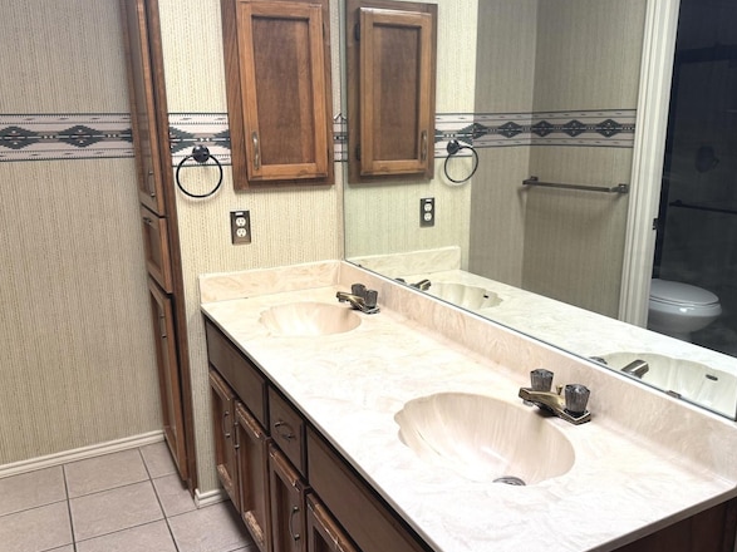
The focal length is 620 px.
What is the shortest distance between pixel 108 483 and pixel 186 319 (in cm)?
93

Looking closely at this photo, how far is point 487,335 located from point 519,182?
420mm

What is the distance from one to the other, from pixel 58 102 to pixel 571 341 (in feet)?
7.25

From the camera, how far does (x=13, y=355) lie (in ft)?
8.79

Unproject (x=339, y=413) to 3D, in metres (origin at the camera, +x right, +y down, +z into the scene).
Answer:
(-0.06, 0.31, 1.39)

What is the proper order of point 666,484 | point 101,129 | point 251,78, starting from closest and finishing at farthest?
point 666,484, point 251,78, point 101,129

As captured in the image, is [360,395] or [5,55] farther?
[5,55]

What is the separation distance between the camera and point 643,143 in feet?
4.22

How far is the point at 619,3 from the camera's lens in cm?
132

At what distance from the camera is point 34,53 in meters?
2.47

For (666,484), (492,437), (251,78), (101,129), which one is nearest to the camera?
(666,484)

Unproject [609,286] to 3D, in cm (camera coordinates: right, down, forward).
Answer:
(55, 2, 141)

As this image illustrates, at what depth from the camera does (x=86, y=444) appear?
2.89m

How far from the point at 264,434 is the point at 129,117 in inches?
62.6

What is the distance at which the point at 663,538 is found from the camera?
103 centimetres

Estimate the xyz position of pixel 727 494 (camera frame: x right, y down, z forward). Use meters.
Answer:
(0.62, 0.38, 1.05)

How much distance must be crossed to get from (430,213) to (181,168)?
880 mm

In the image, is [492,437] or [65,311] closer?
[492,437]

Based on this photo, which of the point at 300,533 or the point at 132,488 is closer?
the point at 300,533

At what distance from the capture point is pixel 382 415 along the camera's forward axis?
1.37m

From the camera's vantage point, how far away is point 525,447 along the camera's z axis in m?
1.36

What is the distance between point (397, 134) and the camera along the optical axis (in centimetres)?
227

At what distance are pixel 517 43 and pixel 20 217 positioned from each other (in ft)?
6.83
